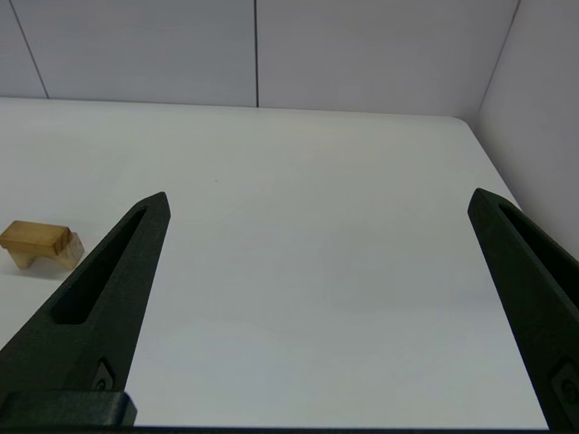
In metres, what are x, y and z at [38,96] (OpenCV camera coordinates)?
(-0.461, -0.221, 0.704)

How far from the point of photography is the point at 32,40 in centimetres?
63.9

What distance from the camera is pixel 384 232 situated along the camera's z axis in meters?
0.450

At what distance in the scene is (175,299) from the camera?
366 mm

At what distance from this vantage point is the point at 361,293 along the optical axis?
37.9 centimetres

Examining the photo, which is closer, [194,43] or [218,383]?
[218,383]

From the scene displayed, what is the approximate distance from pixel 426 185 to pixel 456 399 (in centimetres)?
29.7

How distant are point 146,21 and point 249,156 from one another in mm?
282

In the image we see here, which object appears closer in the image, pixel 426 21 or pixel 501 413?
pixel 501 413

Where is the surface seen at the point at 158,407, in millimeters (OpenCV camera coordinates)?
(-98, 143, 288)

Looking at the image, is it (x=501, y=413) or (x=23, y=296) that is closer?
(x=501, y=413)

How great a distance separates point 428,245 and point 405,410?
0.641 feet

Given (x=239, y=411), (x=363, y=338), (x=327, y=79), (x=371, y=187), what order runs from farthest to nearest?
(x=327, y=79), (x=371, y=187), (x=363, y=338), (x=239, y=411)

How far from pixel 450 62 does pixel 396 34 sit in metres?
0.105

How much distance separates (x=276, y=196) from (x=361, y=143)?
0.647ft

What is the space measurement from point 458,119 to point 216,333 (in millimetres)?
577

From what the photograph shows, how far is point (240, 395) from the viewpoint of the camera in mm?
297

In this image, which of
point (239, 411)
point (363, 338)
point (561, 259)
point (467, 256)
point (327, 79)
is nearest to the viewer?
point (561, 259)

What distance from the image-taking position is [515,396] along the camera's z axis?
0.303 m

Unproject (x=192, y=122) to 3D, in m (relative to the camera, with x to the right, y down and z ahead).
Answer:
(-0.164, -0.160, 0.656)

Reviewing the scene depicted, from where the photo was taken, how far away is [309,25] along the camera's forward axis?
610mm

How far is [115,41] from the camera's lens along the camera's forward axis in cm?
63.5

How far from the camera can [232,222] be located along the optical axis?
17.94 inches
